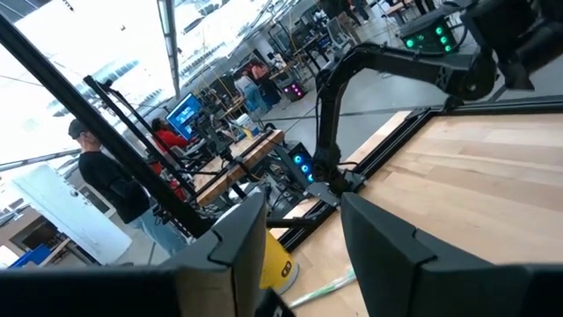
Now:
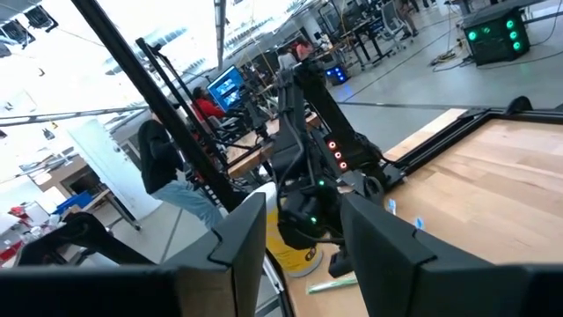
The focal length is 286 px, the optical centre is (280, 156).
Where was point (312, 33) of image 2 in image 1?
[265, 54]
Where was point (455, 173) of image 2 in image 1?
[408, 171]
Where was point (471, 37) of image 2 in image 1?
[409, 44]
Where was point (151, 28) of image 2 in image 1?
[101, 64]
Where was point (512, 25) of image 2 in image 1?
[441, 32]
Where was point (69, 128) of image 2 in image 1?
[15, 178]
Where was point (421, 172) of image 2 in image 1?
[379, 173]
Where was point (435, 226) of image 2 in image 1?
hidden
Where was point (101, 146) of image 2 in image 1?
[56, 193]
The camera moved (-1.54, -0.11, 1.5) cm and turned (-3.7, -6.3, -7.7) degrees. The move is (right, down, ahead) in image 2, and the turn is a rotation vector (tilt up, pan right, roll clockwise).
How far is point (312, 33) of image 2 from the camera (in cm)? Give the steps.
Same point in image 1: (265, 54)
Lens distortion: small
Corrected for the turn = (265, 54) rotated by (3.7, 6.3, 7.7) degrees = (312, 33)
Parallax in x = 312 - 312 = 0 px, too small to triangulate
Depth by eye ≈ 548.9 cm
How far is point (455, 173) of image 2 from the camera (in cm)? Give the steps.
Same point in image 1: (408, 171)
Lens distortion: small
Corrected for the turn = (408, 171) rotated by (3.7, 6.3, 7.7) degrees = (445, 173)
Parallax in x = 445 - 455 = -10 px
Pixels from centre = 445 - 280 = 165 px
Depth = (focal length · move right - pixels from centre · move ahead) / parallax = (286 · (-1.54) - 165 · 1.5) / (-10) = (-440.44 - 247.5) / (-10) = -687.94 / (-10) = 68.8 cm
